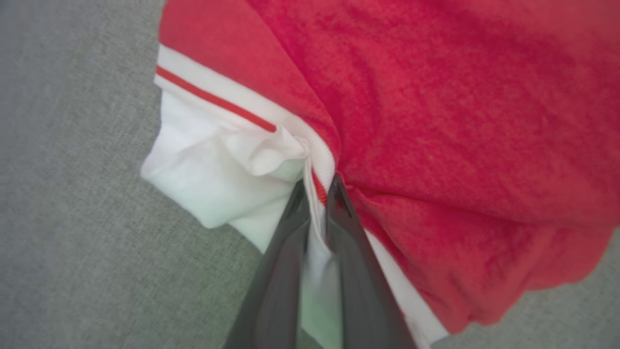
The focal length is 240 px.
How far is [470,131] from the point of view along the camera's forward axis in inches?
3.38

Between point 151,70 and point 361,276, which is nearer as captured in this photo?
point 361,276

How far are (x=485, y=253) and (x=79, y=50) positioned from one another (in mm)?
195

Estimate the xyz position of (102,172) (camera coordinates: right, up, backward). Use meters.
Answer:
(-0.092, -0.003, -0.102)

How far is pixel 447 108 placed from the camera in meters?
0.087

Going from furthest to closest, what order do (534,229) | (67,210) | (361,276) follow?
(67,210) > (534,229) > (361,276)

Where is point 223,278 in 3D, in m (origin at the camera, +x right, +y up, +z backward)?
(-0.036, -0.047, -0.098)

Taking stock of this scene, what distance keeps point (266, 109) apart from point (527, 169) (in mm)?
98

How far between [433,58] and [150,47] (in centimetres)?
11.8

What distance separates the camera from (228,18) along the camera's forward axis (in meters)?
0.087

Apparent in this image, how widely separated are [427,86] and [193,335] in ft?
0.465

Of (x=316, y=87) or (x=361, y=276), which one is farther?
(x=316, y=87)

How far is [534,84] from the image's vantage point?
0.086m

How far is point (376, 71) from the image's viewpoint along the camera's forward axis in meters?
0.089

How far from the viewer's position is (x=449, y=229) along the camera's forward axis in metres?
0.087

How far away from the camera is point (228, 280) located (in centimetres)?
9.8

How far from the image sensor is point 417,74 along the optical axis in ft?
0.291

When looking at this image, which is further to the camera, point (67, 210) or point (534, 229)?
point (67, 210)

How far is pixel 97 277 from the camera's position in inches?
4.03

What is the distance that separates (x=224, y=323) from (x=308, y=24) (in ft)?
0.418

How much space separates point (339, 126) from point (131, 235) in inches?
3.97

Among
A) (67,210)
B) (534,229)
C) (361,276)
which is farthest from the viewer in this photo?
(67,210)

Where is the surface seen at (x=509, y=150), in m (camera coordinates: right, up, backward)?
(0.073, 0.006, -0.083)
